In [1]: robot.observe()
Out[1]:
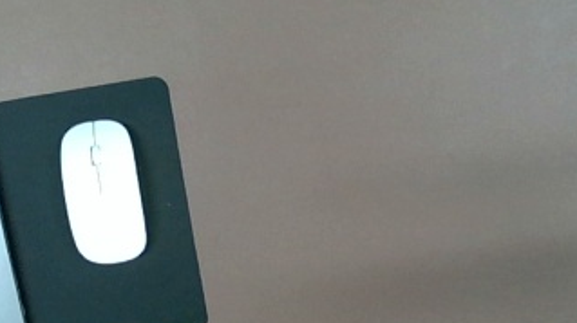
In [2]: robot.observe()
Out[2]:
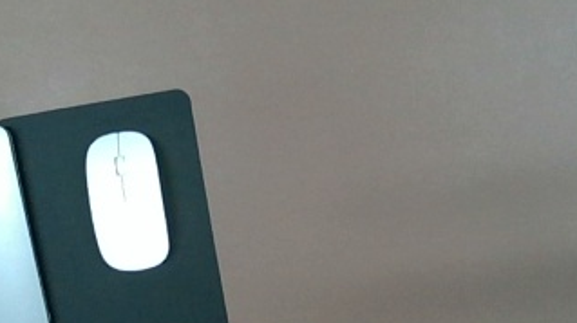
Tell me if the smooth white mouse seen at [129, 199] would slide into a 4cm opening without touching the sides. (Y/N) N.
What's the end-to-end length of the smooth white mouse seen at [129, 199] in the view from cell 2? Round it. 11cm.
